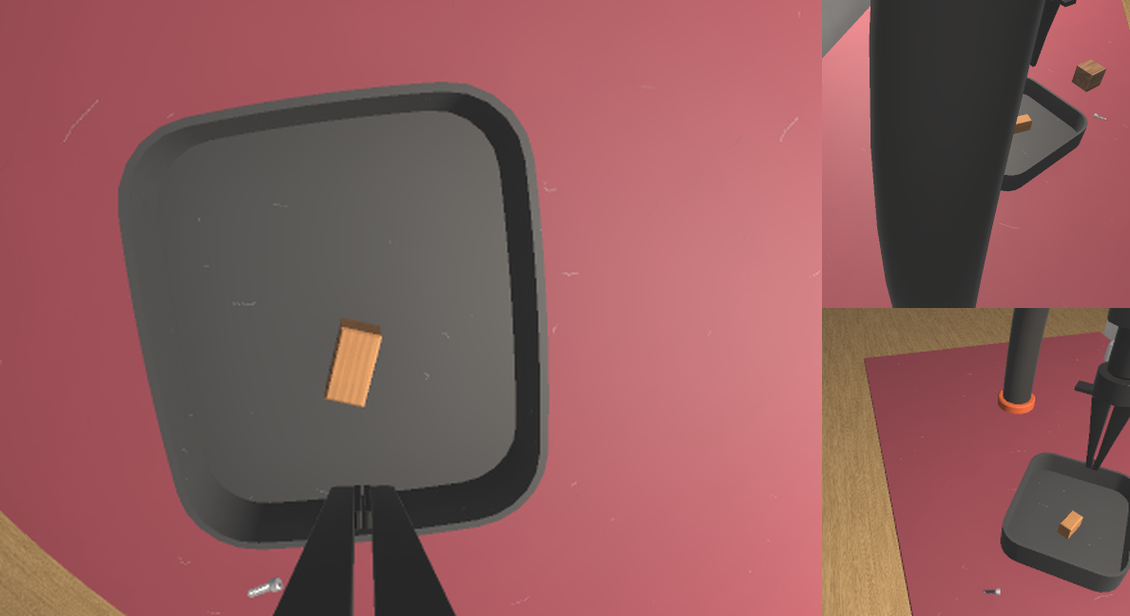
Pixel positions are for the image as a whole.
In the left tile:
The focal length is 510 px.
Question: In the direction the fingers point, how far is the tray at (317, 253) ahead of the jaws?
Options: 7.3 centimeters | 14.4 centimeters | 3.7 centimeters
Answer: 14.4 centimeters

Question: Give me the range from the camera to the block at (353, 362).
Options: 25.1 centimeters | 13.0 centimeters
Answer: 25.1 centimeters

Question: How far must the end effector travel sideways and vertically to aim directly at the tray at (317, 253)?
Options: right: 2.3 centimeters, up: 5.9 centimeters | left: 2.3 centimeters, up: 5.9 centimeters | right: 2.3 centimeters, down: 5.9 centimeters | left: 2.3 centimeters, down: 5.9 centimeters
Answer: left: 2.3 centimeters, up: 5.9 centimeters

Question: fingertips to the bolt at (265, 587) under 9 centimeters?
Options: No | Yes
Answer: No

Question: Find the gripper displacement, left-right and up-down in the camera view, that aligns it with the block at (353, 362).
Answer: left: 0.4 centimeters, up: 0.7 centimeters

